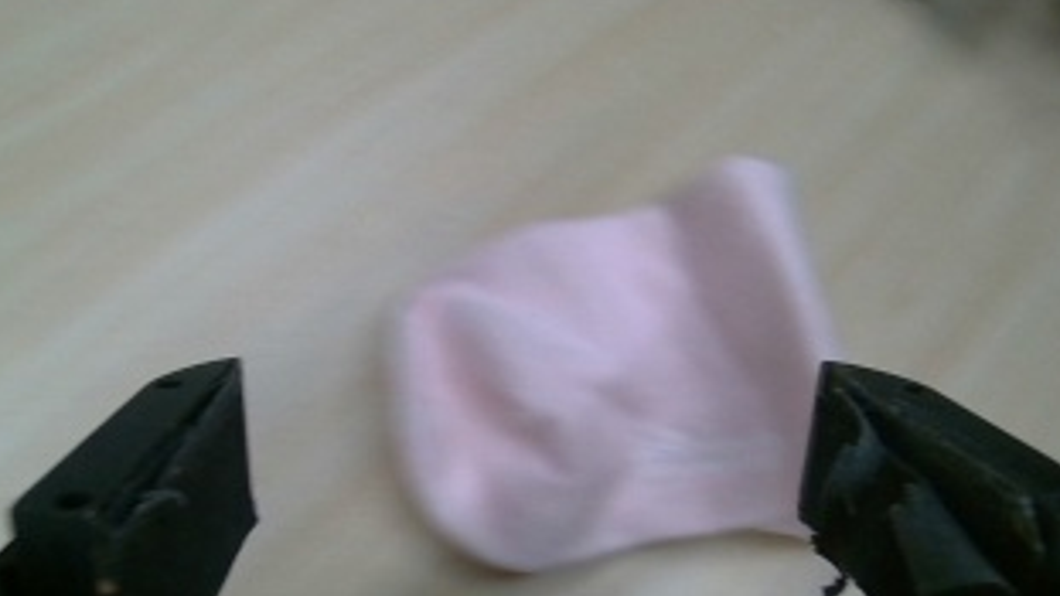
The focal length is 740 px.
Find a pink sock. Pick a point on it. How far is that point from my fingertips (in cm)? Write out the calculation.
Where the fingertips would meet: at (526, 413), depth ≈ 11.4 cm
Pink sock: at (611, 349), depth ≈ 19.2 cm
Forward = object depth − fingertip depth = 19.2 − 11.4 = 7.8 cm
Right of the fingertips ≈ 2.9 cm
Down from the fingertips ≈ -1.2 cm
Straight-line distance = √(forward² + right² + down²) = √(7.8² + 2.9² + (-1.2)²) = 8.4 cm
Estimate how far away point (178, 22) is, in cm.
21.9
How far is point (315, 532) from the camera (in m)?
0.17
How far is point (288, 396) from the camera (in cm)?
17.7
